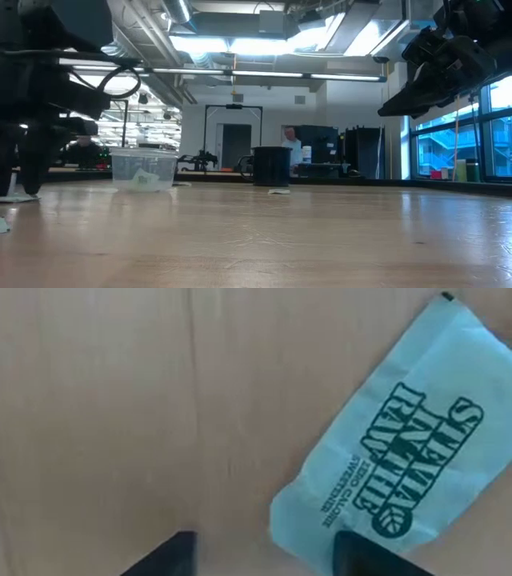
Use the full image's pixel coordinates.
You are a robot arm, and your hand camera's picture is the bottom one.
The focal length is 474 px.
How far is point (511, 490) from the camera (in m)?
0.099
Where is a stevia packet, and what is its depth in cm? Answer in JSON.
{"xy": [417, 449], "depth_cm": 9.7}
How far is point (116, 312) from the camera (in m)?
0.091
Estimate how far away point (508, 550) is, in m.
0.103
